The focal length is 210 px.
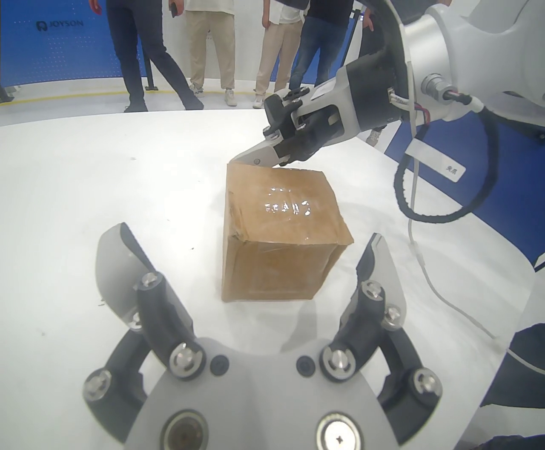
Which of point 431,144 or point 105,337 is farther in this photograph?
point 431,144

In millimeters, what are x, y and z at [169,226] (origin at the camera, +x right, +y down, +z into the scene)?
(-100, 1, 212)

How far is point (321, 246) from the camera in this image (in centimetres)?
10.5

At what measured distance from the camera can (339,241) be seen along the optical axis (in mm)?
107

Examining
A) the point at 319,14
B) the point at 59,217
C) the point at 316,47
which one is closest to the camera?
the point at 59,217

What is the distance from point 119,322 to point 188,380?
12.5 cm

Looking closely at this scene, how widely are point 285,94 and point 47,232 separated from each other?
0.281 m

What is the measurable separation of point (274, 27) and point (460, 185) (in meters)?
2.326

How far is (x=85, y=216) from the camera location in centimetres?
20.3

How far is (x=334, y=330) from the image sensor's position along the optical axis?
0.165 m

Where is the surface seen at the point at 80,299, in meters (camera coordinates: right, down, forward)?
(-0.141, 0.057, 0.148)

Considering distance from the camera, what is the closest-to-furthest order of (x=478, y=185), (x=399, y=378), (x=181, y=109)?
1. (x=399, y=378)
2. (x=478, y=185)
3. (x=181, y=109)

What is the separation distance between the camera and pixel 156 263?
181 millimetres

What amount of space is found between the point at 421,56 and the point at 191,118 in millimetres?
404

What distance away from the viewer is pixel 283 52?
205.1cm

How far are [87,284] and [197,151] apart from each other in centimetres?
24.1

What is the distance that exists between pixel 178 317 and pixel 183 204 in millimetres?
183

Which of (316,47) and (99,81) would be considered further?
(99,81)

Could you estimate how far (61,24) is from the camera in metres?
1.606

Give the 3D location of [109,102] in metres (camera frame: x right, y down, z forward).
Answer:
(-1.622, -1.283, 2.021)

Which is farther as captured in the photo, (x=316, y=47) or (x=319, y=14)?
(x=316, y=47)

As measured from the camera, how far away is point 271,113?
174 millimetres

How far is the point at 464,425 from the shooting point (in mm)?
125
